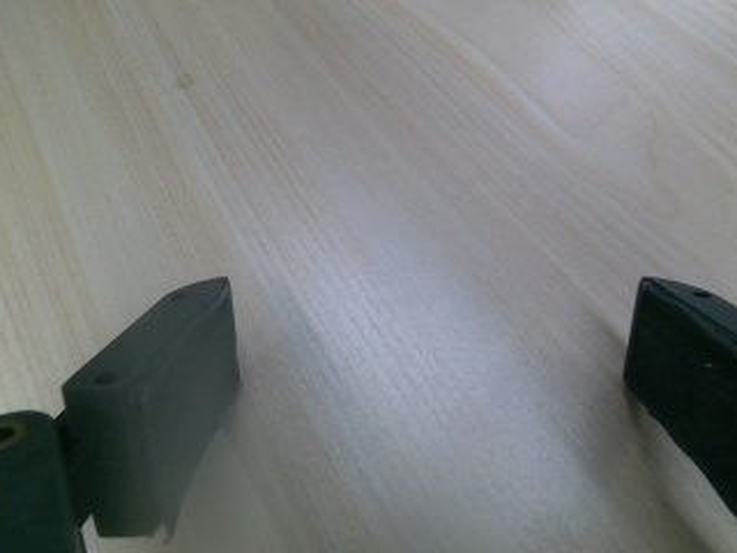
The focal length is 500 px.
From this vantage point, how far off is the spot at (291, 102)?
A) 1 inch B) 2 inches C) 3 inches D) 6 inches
D
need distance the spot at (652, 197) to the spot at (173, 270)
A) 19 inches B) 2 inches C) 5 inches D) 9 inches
C
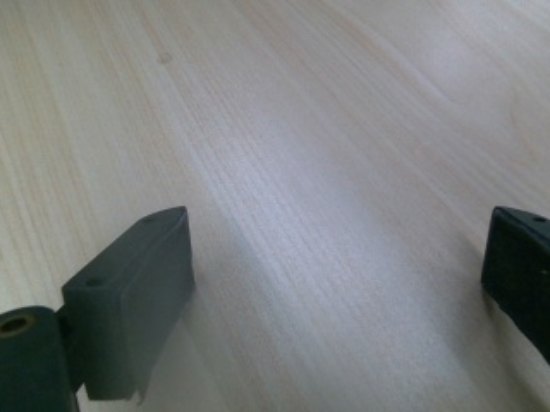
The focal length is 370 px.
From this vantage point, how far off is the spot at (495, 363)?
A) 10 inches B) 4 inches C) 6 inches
B
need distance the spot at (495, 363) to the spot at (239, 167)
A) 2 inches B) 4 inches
B
